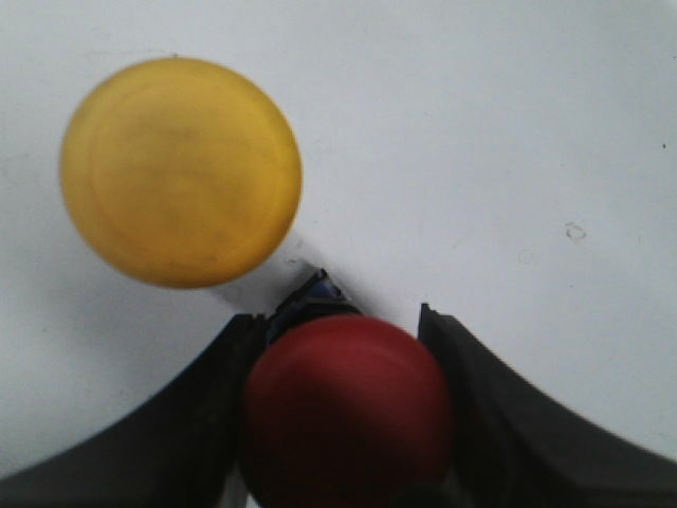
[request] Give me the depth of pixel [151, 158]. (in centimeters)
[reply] 8 centimeters
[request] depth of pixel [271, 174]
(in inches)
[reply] 3 inches
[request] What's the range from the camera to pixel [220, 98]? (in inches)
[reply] 3 inches
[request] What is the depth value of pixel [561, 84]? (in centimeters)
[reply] 20 centimeters
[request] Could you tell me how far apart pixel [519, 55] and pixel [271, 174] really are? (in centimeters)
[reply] 14 centimeters
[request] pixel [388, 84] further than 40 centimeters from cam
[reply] no
